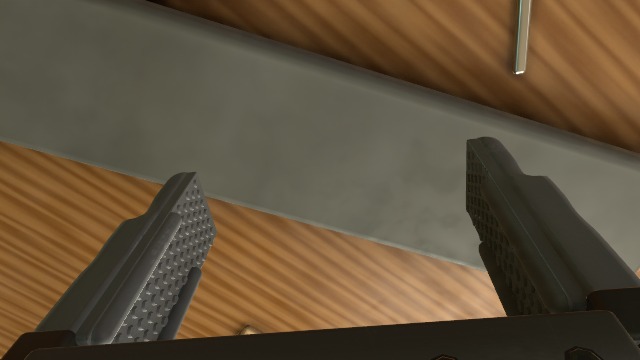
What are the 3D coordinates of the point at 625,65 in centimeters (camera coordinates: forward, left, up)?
(30.8, -22.5, 8.4)

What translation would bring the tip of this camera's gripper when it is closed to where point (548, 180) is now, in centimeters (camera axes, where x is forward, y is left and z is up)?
(-4.3, -5.6, 0.3)

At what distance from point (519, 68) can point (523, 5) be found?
0.04 metres

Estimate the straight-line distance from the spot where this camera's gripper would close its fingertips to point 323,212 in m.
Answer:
0.20

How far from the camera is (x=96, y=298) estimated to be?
3.80 inches

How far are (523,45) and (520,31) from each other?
10 millimetres

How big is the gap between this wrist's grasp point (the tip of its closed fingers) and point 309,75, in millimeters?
162

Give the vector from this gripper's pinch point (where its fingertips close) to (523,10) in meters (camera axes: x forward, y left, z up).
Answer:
(0.133, -0.135, 0.119)

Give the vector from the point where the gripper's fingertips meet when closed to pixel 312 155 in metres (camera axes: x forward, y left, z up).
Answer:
(0.172, 0.010, 0.022)

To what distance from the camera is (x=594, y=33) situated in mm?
298

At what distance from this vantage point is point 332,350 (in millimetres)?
63

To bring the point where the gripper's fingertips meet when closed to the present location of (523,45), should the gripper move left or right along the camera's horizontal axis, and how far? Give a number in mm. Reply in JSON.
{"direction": "right", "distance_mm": 140}

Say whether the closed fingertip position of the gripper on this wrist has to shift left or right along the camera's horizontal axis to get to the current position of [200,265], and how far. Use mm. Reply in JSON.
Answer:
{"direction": "left", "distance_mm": 46}

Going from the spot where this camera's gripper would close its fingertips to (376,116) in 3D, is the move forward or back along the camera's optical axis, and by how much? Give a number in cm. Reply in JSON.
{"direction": "forward", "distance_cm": 15.4}

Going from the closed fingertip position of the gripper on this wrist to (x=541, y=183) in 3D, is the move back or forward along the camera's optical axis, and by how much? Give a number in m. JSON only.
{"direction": "back", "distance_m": 0.044}

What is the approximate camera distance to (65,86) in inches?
12.16

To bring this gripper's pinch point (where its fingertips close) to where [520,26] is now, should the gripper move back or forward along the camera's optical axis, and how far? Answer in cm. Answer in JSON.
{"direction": "forward", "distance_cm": 13.8}

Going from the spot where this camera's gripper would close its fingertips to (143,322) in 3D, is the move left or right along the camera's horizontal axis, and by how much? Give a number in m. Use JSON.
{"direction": "left", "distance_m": 0.050}

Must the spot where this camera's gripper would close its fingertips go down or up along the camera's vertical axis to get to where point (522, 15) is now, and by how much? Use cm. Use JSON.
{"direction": "up", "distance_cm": 11.7}
